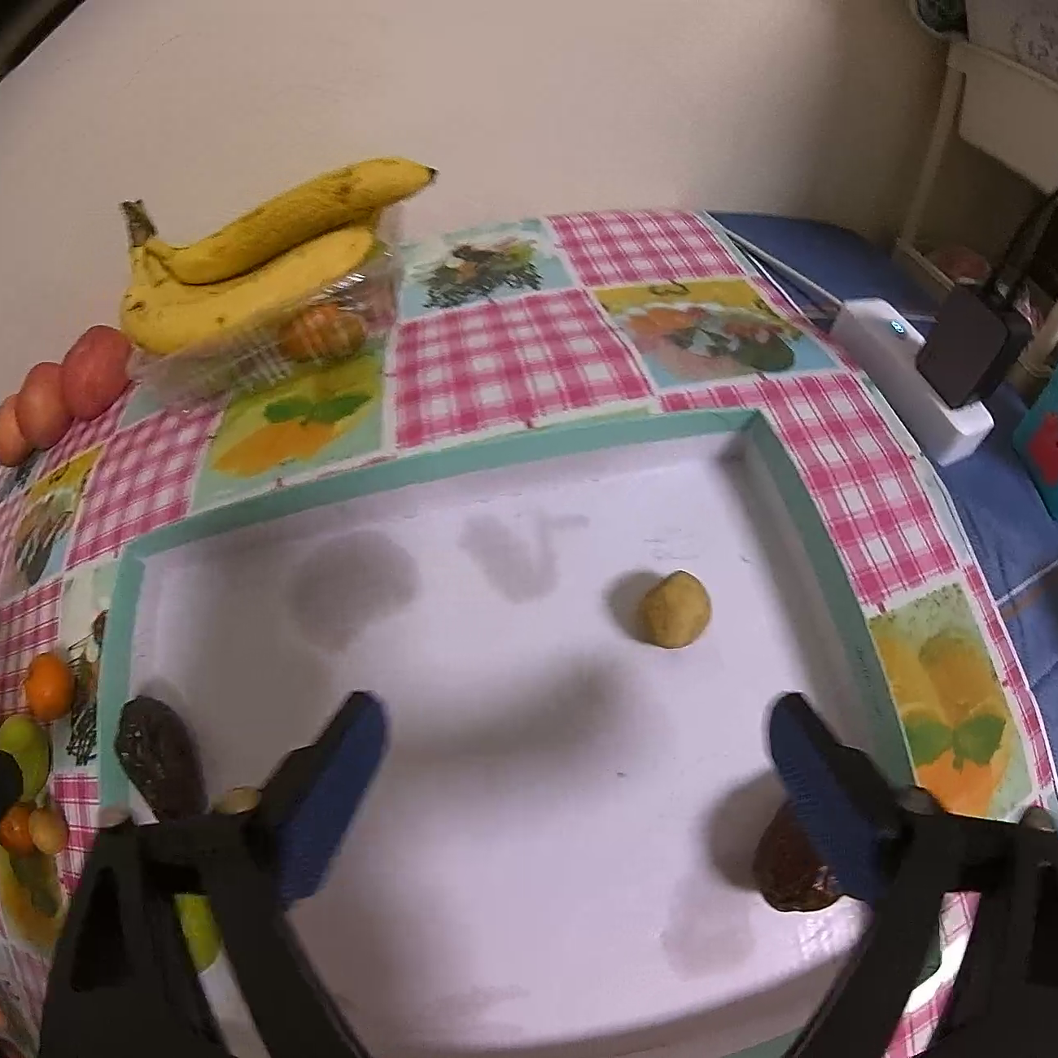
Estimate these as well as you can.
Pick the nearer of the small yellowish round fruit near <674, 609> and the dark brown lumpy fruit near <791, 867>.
The dark brown lumpy fruit
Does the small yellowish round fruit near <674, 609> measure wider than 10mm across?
Yes
